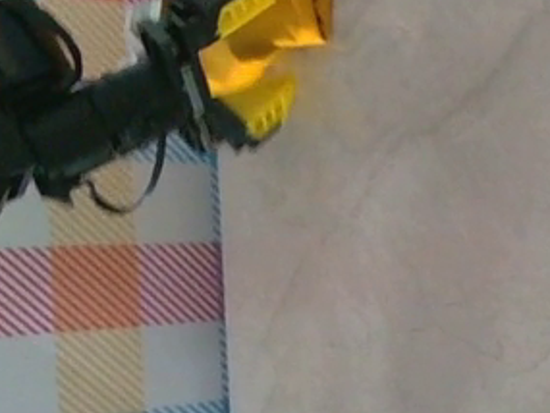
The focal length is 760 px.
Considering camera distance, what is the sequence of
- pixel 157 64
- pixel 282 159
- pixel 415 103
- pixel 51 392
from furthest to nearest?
1. pixel 51 392
2. pixel 282 159
3. pixel 157 64
4. pixel 415 103

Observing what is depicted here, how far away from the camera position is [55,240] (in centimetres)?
78.1

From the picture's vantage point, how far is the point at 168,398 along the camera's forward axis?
0.81 metres

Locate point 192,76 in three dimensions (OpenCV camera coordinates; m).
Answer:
(-0.057, -0.090, 0.541)

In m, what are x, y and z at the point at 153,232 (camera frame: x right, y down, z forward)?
(-0.129, 0.029, 0.824)

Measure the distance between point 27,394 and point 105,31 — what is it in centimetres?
38.3

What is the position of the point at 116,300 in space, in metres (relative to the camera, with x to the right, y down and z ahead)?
(-0.163, 0.098, 0.799)

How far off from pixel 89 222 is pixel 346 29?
37.5cm

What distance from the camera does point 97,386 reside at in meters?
0.78

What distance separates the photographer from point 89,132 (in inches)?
20.36

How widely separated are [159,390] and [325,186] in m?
0.35

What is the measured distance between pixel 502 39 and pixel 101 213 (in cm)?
51.4

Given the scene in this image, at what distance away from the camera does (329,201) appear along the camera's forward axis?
1.887 ft

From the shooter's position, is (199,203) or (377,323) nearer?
(377,323)

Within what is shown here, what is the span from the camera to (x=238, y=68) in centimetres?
59.7

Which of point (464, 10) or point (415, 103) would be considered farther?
point (415, 103)

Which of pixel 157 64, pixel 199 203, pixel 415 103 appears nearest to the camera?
pixel 415 103

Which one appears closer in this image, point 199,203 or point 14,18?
point 14,18

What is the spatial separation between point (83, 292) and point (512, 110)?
52.5 centimetres

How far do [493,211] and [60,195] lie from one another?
294 millimetres

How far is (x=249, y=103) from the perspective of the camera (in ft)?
1.93

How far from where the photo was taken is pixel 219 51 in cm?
59.3

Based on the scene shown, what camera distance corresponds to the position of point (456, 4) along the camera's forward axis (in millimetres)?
435
